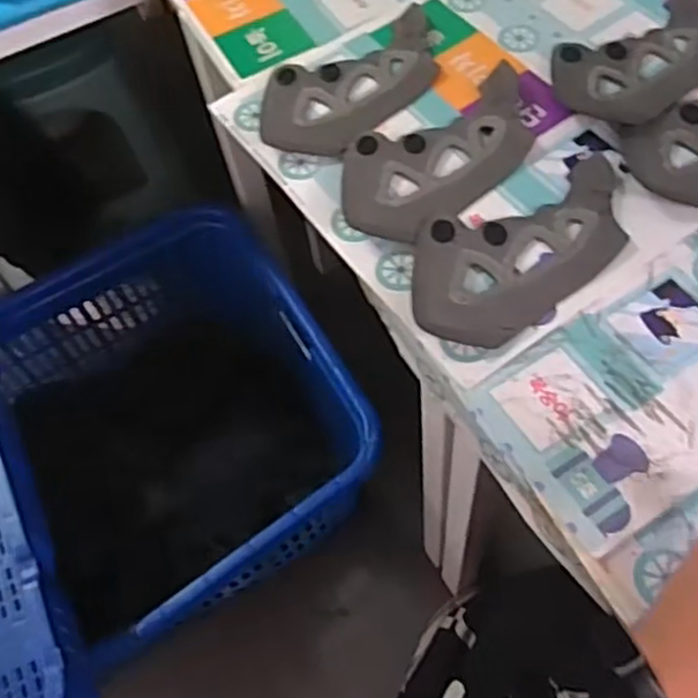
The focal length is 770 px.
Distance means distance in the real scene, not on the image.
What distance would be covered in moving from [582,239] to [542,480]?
8.35 inches

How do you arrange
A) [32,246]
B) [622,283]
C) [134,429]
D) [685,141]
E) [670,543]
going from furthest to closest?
[32,246]
[134,429]
[685,141]
[622,283]
[670,543]

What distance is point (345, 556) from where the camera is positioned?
4.167 feet

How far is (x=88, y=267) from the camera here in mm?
1205

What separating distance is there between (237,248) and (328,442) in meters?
0.347

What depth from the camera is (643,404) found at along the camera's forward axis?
55.7 centimetres

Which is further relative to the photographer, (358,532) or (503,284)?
(358,532)

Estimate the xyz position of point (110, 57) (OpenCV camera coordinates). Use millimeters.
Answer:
(-413, -505, 1340)

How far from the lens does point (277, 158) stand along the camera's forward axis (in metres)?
0.704

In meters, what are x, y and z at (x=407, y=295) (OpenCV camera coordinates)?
(0.046, -0.042, 0.605)

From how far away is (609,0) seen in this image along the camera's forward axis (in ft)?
2.570

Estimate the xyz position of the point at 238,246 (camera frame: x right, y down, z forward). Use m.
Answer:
(-0.175, -0.162, 1.225)

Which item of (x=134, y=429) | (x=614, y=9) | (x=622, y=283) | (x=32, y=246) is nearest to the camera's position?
(x=622, y=283)

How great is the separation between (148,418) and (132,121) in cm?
58.4

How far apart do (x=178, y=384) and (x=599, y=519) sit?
0.803 m

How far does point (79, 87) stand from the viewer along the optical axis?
4.406 ft

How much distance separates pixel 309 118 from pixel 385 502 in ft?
2.304

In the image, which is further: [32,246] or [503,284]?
[32,246]

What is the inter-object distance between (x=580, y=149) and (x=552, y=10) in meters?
0.191

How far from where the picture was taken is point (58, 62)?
1297 mm

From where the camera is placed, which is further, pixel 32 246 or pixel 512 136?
pixel 32 246

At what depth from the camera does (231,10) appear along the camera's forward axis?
819 millimetres

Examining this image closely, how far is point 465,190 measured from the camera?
673 millimetres
